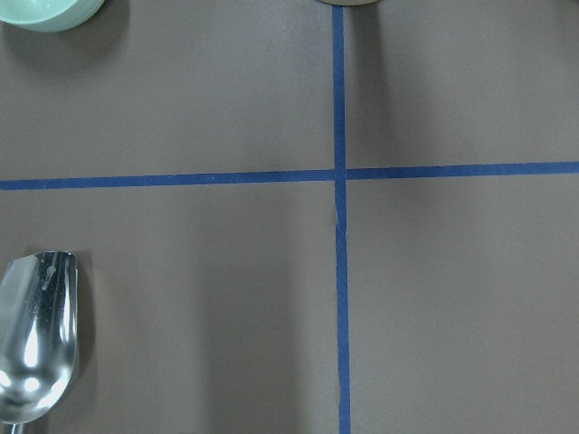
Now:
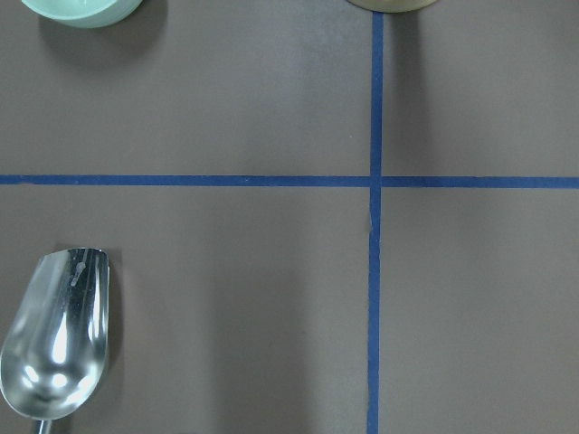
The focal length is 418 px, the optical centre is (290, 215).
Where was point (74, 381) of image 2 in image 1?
[47, 384]
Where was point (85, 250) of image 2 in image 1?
[54, 254]
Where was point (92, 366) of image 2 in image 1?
[64, 369]
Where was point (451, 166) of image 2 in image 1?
[415, 157]
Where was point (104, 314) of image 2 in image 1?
[74, 316]
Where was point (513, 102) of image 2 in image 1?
[473, 91]
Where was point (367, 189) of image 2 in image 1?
[332, 182]
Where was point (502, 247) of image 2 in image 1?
[467, 235]
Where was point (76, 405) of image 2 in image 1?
[48, 408]
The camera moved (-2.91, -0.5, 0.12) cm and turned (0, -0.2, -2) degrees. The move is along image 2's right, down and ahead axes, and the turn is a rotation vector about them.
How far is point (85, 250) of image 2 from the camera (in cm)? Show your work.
Same point in image 1: (54, 254)
Lens distortion: small
Corrected for the turn = (54, 254) rotated by (0, 0.2, 2) degrees = (55, 246)
Shift in x = 55 - 85 = -30 px
Pixels from centre = 55 - 290 = -235 px
Depth = (focal length * move right - pixels from centre * move ahead) / shift = (418 * (-2.91) - (-235) * 0.12) / (-30) = (-1216.38 - (-28.2)) / (-30) = -1188.18 / (-30) = 39.6 cm
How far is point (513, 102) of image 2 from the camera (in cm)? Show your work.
Same point in image 1: (473, 91)
Lens distortion: small
Corrected for the turn = (473, 91) rotated by (0, 0.2, 2) degrees = (479, 97)
Shift in x = 479 - 513 = -34 px
Pixels from centre = 479 - 290 = 189 px
Depth = (focal length * move right - pixels from centre * move ahead) / shift = (418 * (-2.91) - 189 * 0.12) / (-34) = (-1216.38 - 22.68) / (-34) = -1239.06 / (-34) = 36.4 cm
